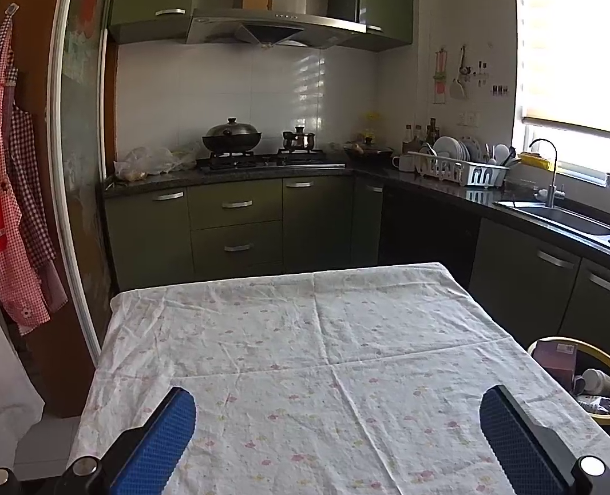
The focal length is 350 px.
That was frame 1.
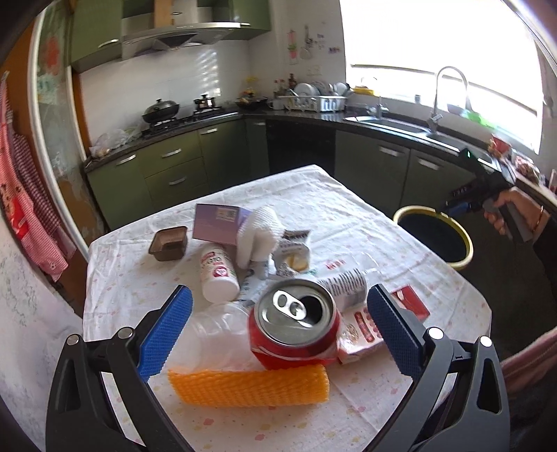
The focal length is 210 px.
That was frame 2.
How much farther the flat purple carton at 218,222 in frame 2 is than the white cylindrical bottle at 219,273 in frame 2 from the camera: 0.05 m.
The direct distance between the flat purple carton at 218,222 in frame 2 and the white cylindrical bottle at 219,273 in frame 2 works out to 0.08 m.
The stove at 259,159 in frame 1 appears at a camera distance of 1.88 m.
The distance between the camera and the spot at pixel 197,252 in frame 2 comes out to 0.35 m.
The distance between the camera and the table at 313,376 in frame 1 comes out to 0.40 m.
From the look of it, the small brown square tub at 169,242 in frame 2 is 0.37 m from the camera.
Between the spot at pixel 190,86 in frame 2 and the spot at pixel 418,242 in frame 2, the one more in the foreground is the spot at pixel 418,242 in frame 2.
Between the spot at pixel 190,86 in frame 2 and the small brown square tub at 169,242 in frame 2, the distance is 1.85 m.
